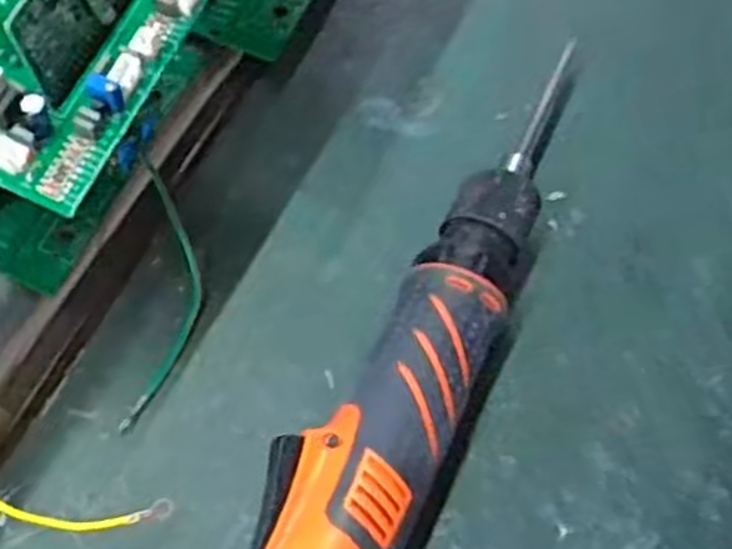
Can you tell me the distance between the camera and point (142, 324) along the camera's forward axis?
0.352 meters

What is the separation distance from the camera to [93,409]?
0.334m

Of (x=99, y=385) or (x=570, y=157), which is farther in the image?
(x=570, y=157)

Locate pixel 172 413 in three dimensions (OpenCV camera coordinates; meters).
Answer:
(-0.075, 0.054, 0.337)

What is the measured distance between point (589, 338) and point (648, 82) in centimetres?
12.2

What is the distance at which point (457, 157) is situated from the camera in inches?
15.73

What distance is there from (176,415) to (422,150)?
0.512 feet

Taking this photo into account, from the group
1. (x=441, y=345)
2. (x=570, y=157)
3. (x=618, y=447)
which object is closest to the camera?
(x=441, y=345)

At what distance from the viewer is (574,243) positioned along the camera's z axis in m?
0.398

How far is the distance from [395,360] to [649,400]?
11.3 centimetres

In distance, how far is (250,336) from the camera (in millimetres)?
357

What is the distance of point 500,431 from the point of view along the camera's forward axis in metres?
0.356

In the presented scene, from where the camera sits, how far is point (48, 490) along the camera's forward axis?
0.314 m

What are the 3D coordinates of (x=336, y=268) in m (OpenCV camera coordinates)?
(-0.014, -0.001, 0.375)

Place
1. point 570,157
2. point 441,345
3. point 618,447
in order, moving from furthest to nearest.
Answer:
point 570,157 → point 618,447 → point 441,345

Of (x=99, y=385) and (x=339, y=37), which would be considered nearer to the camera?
(x=99, y=385)

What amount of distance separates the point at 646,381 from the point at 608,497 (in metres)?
0.052

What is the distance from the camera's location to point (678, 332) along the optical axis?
0.387 m

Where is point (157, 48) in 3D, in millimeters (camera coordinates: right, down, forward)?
(-64, -67, 275)

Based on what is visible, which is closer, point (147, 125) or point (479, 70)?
point (147, 125)

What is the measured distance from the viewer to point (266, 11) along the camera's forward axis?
16.15 inches

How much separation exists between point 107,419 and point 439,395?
125 mm

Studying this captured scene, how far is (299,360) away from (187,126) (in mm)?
117
